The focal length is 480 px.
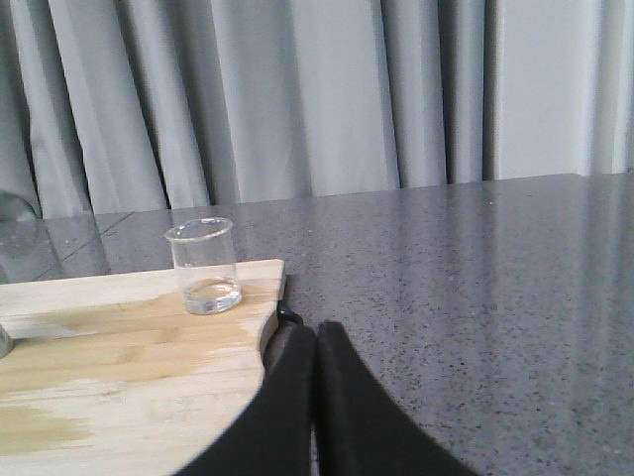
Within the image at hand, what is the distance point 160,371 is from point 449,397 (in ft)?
0.549

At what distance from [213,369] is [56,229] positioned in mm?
534

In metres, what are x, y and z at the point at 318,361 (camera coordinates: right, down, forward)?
(0.000, 0.026, 0.095)

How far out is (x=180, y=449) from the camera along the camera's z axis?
225mm

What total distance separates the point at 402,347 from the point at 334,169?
1.514 feet

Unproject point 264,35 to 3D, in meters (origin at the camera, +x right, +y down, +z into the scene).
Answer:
(-0.079, -0.271, 0.687)

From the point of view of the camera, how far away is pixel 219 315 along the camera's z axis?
353 millimetres

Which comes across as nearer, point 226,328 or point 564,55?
point 226,328

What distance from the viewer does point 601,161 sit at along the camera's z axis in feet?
2.311

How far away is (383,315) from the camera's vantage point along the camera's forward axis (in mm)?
365

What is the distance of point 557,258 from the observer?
43.5 centimetres

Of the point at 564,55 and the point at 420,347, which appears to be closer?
the point at 420,347

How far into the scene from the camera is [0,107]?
733 millimetres

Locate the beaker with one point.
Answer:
(205, 265)

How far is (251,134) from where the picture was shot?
0.722m

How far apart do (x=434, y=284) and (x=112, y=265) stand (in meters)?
0.351

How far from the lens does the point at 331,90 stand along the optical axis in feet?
2.328

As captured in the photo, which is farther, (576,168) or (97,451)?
(576,168)
